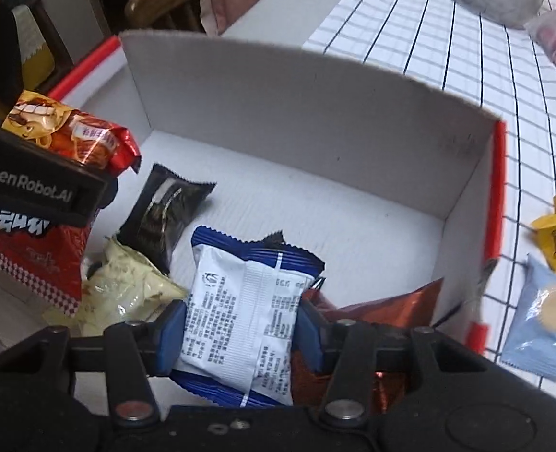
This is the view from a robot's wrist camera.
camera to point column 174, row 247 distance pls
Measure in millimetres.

244 mm.

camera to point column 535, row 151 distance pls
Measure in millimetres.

294 mm.

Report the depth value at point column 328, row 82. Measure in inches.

8.1 in.

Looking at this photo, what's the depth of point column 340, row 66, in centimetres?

19.2 cm.

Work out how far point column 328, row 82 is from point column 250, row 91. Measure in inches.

2.3 in.

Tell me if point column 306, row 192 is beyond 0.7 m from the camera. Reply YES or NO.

NO.

